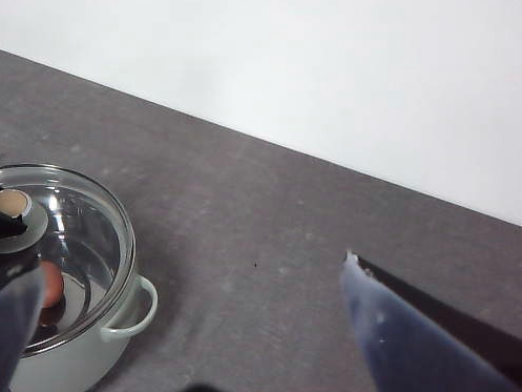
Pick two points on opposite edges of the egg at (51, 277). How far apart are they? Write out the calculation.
True size ≈ 4.6 cm
Edges: (51, 261), (53, 304)
Apparent size = √((53 - 51)² + (304 - 261)²) = 43 px
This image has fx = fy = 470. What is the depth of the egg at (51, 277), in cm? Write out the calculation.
Distance = focal length · true size / apparent size = 470 · 4.6 / 43 = 50.3 cm
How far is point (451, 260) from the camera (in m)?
0.720
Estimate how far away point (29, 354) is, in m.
0.415
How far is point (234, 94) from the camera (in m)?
0.868
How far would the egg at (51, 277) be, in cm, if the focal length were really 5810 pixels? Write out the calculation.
Distance = focal length · true size / apparent size = 5810 · 4.6 / 43 = 621.5 cm
